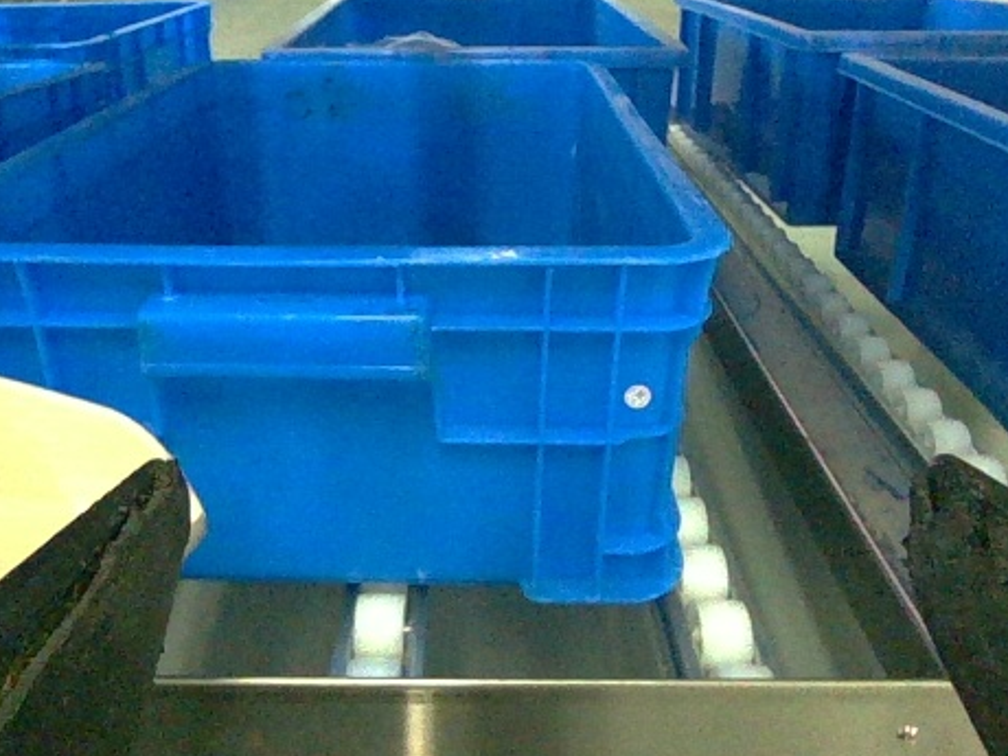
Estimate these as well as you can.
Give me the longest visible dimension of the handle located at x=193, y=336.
Around 10.1 centimeters.
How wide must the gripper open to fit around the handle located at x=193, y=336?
Around 2.9 centimeters.
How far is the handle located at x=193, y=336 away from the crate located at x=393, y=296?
Around 7.1 centimeters.
